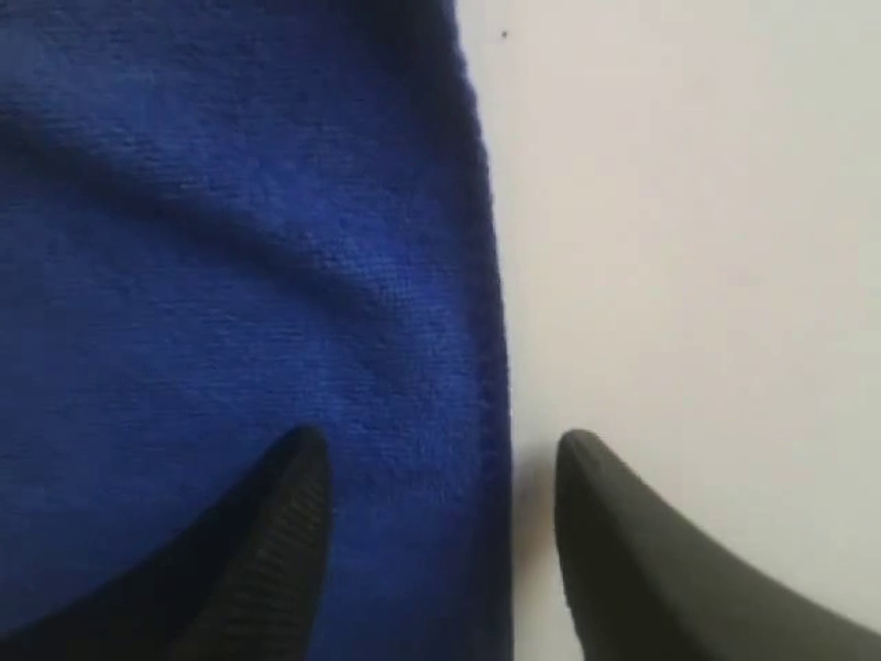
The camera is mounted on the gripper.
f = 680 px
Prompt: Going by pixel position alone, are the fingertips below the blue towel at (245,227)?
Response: yes

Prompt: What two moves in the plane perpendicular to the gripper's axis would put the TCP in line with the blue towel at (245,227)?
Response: left: 3.4 centimeters / up: 4.5 centimeters

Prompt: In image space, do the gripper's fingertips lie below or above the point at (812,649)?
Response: above

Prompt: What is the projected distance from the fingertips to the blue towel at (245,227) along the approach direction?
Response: roughly 1.0 centimeters

